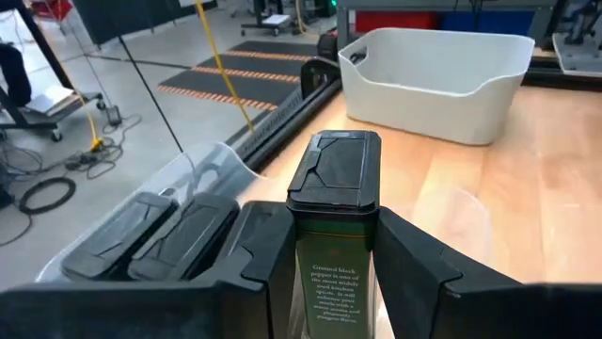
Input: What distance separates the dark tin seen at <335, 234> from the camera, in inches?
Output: 3.9 inches
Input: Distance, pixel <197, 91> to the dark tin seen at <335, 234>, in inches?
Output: 119.1 inches
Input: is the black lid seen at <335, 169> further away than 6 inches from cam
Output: No
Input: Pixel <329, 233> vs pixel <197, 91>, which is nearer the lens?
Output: Pixel <329, 233>
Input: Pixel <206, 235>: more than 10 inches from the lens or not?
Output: No
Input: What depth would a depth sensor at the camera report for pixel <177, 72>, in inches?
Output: 131.8 inches
